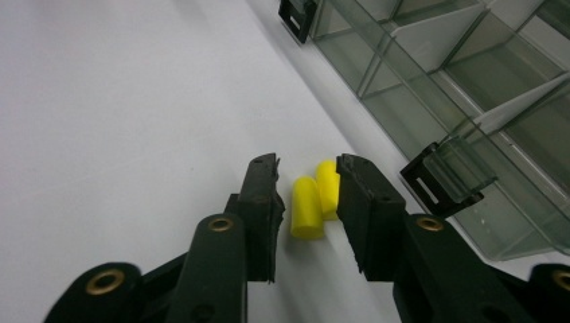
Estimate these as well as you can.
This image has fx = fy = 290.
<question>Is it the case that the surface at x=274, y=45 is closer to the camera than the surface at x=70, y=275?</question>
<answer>nope</answer>
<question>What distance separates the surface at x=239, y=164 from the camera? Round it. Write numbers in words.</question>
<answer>thirteen centimetres</answer>
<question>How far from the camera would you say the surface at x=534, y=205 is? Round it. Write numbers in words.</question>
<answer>nine centimetres</answer>
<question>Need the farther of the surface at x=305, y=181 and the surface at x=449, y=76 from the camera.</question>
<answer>the surface at x=449, y=76</answer>
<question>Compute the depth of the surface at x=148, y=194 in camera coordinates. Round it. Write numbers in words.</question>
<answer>twelve centimetres</answer>
